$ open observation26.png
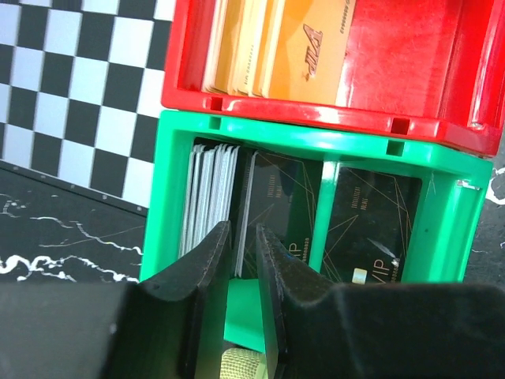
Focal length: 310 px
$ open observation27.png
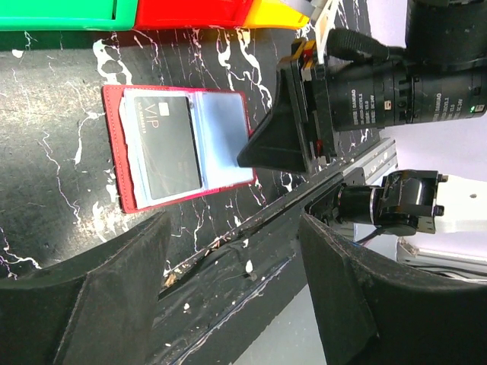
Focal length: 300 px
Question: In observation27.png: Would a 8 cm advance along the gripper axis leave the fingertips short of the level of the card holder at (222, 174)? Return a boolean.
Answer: True

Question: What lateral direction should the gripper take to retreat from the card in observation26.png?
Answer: Left.

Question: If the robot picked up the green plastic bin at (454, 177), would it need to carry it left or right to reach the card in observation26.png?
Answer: Left.

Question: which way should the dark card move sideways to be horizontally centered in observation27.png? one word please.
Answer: Right.

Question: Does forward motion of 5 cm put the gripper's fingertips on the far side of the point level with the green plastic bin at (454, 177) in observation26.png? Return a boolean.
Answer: True

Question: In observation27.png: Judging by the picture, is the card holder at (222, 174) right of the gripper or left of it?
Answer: Left.

